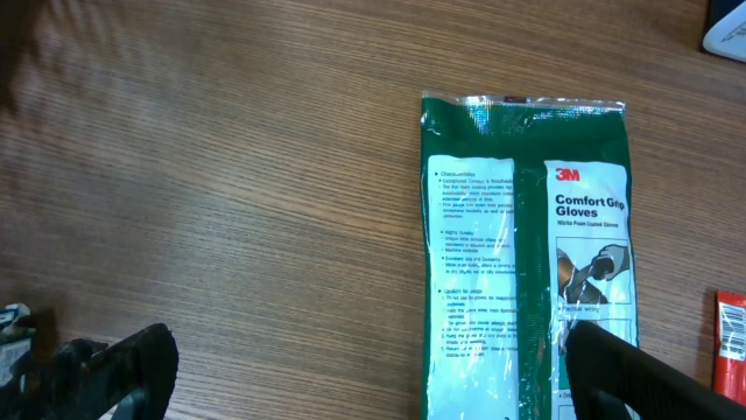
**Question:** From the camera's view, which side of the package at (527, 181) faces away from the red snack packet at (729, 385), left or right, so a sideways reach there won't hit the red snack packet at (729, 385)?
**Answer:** left

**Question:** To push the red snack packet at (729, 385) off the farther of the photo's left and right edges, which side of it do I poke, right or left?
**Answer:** right

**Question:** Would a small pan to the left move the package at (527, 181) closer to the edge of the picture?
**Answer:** yes

